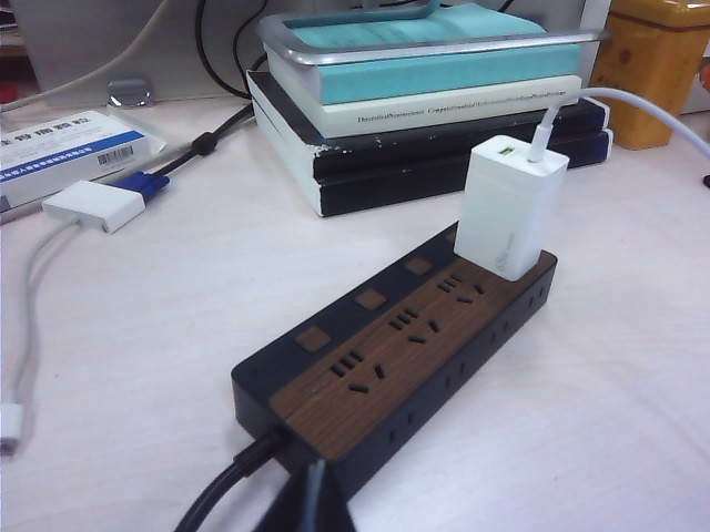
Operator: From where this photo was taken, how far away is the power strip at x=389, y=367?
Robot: 23.1 cm
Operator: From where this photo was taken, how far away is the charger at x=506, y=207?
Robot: 26.6 cm
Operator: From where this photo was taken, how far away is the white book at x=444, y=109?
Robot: 42.1 cm
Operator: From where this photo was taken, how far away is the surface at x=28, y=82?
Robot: 60.0 cm
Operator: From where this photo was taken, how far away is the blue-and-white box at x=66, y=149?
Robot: 42.1 cm
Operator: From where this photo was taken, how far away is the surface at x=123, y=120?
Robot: 52.8 cm
